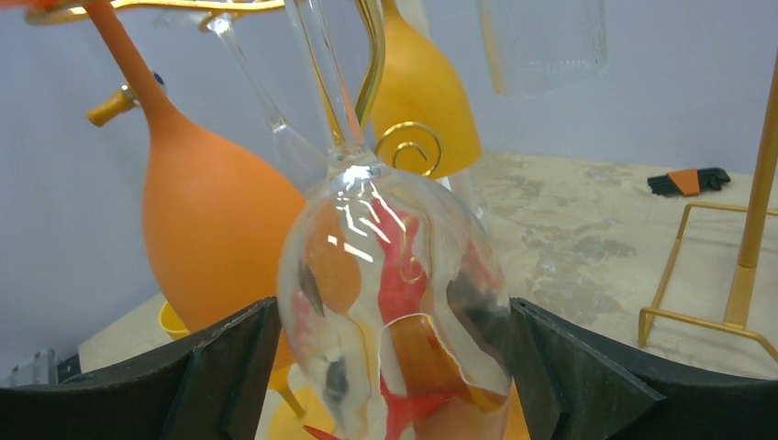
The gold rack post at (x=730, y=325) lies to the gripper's right.
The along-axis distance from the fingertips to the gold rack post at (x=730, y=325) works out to 5.2 centimeters.
